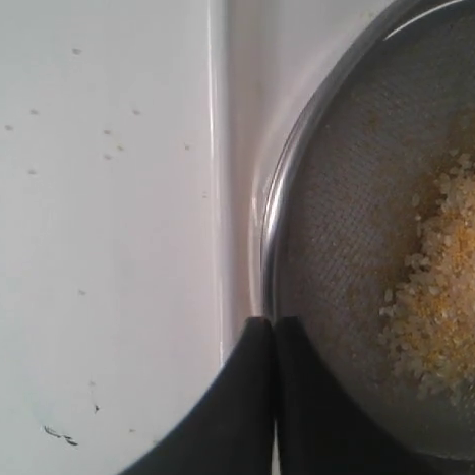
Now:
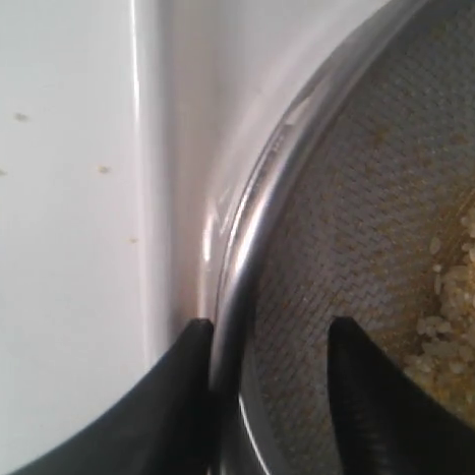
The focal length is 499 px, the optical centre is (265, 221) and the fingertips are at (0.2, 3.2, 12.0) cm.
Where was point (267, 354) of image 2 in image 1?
[295, 277]
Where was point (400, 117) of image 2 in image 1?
[387, 109]
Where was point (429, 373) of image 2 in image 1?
[415, 295]
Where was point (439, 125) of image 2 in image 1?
[417, 115]
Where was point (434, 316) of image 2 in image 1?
[417, 254]
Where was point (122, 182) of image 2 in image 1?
[199, 157]
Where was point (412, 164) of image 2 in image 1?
[397, 143]
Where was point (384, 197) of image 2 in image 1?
[378, 167]
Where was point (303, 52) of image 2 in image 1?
[320, 61]
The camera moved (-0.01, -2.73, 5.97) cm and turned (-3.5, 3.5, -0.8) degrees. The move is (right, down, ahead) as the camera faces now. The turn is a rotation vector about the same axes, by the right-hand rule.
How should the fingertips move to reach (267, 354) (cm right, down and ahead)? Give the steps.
Same point in image 1: (295, 277)
Lens distortion: small
Corrected for the turn = (295, 277) rotated by (3.5, -3.5, 0.8) degrees = (264, 246)
Shift in y = 246 - 354 = -108 px
Pixels from centre = 246 - 221 = 25 px
Depth = (focal length * move down - pixels from centre * move ahead) / shift = (499 * (-2.73) - 25 * 5.97) / (-108) = (-1362.27 - 149.25) / (-108) = -1511.52 / (-108) = 14.0 cm
Right of the camera = (x - centre x) * depth / focal length = (267 - 265) * 14.0 / 499 = 0.1 cm
Down from the camera = (y - centre y) * depth / focal length = (354 - 221) * 14.0 / 499 = 3.7 cm
From the fingertips = (right, down, depth) - fingertips = (0.1, 3.7, 14.0) - (0.2, 3.2, 12.0) = (-0.1, 0.5, 2.0) cm
Would closing now pinch that exact spot? no
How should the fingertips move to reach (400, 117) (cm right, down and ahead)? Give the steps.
Same point in image 1: (387, 109)
Lens distortion: small
Corrected for the turn = (387, 109) rotated by (3.5, -3.5, 0.8) degrees = (359, 80)
Shift in x = 359 - 400 = -41 px
Pixels from centre = 359 - 265 = 94 px
Depth = (focal length * move right - pixels from centre * move ahead) / shift = (499 * (-0.01) - 94 * 5.97) / (-41) = (-4.99 - 561.18) / (-41) = -566.17 / (-41) = 13.8 cm
Right of the camera = (x - centre x) * depth / focal length = (400 - 265) * 13.8 / 499 = 3.7 cm
Down from the camera = (y - centre y) * depth / focal length = (117 - 221) * 13.8 / 499 = -2.9 cm
From the fingertips = (right, down, depth) - fingertips = (3.7, -2.9, 13.8) - (0.2, 3.2, 12.0) = (3.5, -6.1, 1.8) cm
Would closing now pinch that exact spot? no
